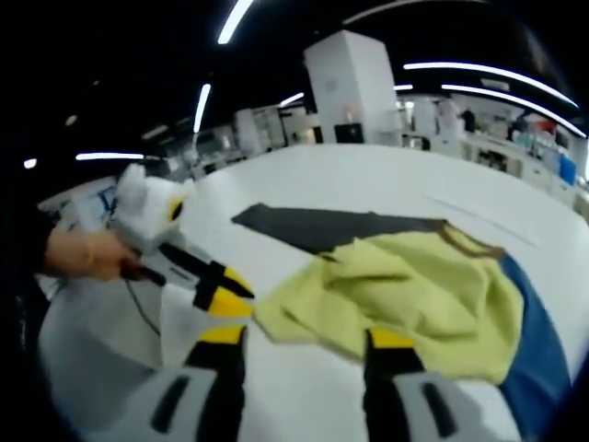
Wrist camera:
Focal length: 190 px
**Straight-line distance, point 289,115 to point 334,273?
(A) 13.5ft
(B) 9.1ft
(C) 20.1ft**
C

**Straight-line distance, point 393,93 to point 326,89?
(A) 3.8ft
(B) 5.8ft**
A

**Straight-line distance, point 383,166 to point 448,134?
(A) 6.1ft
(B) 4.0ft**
A

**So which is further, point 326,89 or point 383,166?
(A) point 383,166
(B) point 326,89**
B

